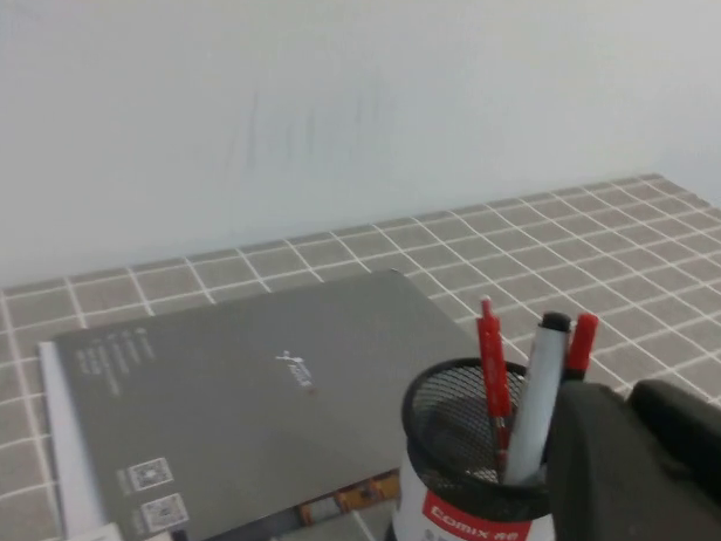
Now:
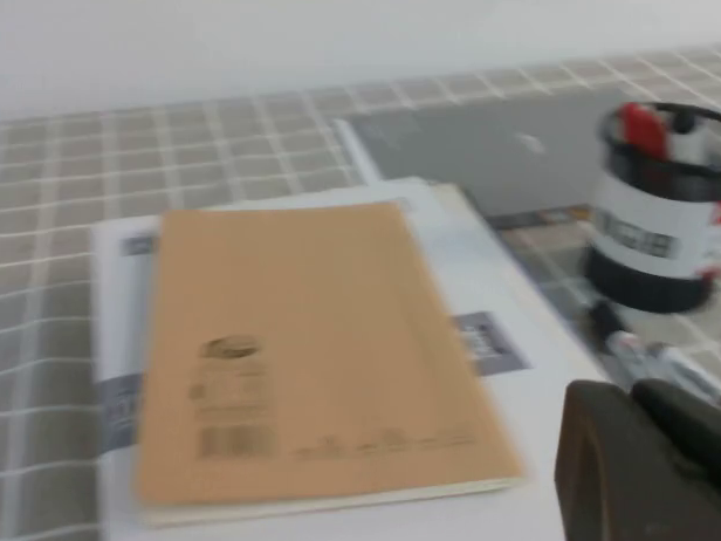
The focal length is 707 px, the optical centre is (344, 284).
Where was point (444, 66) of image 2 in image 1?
[196, 241]
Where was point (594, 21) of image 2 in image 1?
[366, 183]
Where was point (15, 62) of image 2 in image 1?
out of view
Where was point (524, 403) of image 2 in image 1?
out of view
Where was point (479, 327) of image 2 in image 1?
out of view
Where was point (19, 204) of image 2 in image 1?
out of view
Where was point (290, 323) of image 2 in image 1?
out of view
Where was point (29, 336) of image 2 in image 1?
out of view
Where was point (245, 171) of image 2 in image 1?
out of view
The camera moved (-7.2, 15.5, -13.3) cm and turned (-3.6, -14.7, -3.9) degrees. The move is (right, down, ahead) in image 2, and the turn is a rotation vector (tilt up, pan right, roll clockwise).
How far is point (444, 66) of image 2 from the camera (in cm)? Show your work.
In image 1: (196, 241)
Lens distortion: small
Without the rotation = (196, 241) rotated by (3.6, 14.7, 3.9) degrees = (384, 194)
Disparity in y = 194 − 66 = 128 px
Pixels from centre = 194 − 284 = -90 px
Depth = (focal length × move down − pixels from centre × move ahead) ÷ disparity = (707 × 15.5 − (-90) × (-13.3)) ÷ 128 = (10958.5 − 1197) ÷ 128 = 9761.5 ÷ 128 = 76.3 cm
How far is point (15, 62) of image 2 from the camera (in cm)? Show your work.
In image 1: out of view, so can't triangulate
Depth ≈ 65.4 cm
